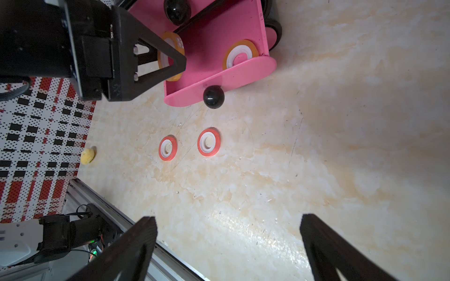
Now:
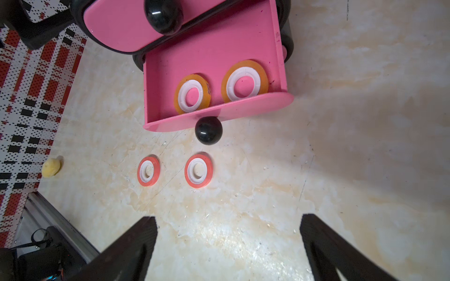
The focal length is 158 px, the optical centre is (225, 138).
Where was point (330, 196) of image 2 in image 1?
[316, 149]
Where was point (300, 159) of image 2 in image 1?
[291, 122]
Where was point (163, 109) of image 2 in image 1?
[178, 87]
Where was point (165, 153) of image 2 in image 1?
[181, 132]
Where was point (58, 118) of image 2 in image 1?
[90, 116]
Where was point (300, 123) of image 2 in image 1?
[291, 93]
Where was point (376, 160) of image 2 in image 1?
[353, 115]
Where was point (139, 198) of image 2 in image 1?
[161, 172]
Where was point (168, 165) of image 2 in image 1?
[184, 141]
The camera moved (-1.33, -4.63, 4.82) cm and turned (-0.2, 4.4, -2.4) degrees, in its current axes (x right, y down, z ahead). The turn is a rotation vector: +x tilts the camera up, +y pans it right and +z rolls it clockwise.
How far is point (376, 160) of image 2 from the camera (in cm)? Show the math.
In image 1: (353, 115)
Lens distortion: small
With the camera's turn undone = (353, 115) rotated by (0.2, -4.4, 2.4) degrees = (335, 121)
Shift in x = 335 − 376 = -41 px
Pixels from centre = 335 − 225 = 110 px
Depth = (focal length × move right − pixels from centre × move ahead) / shift = (158 × (-1.33) − 110 × 4.82) / (-41) = (-210.14 − 530.2) / (-41) = -740.34 / (-41) = 18.1 cm
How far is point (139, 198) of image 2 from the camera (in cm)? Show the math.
In image 1: (161, 172)
Lens distortion: small
With the camera's turn undone = (161, 172) rotated by (0.2, -4.4, 2.4) degrees = (145, 170)
Shift in y = 170 − 198 = -28 px
Pixels from centre = 170 − 138 = 32 px
Depth = (focal length × move down − pixels from centre × move ahead) / shift = (158 × (-4.63) − 32 × 4.82) / (-28) = (-731.54 − 154.24) / (-28) = -885.78 / (-28) = 31.6 cm
